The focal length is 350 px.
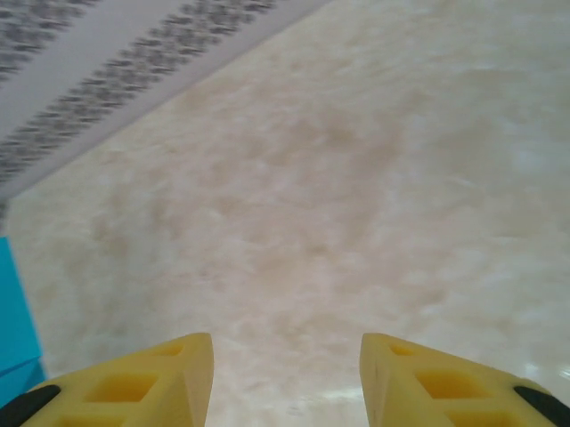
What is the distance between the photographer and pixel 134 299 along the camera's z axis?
1.530ft

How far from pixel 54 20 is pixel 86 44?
4.5 cm

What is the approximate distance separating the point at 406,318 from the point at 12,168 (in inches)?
31.69

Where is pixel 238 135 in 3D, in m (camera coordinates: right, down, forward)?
(-0.064, -0.111, 0.478)

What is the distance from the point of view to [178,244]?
46.1 cm

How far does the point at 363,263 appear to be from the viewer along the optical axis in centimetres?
33.4

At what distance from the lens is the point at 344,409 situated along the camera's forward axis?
0.976 ft

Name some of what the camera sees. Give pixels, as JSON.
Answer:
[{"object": "blue paper", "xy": [13, 329]}]

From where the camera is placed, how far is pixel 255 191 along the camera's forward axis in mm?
429

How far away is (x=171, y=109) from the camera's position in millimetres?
580

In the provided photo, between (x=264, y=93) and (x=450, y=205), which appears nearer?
(x=450, y=205)

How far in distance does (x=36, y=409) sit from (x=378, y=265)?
0.979ft

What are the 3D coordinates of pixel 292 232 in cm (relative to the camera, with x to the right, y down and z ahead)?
(0.8, 1.7, 38.5)

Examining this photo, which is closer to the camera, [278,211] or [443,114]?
[443,114]

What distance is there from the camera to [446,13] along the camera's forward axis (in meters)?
0.39

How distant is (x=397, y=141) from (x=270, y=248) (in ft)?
0.58

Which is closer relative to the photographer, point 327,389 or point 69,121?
point 327,389

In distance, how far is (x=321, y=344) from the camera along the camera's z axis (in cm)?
32.7
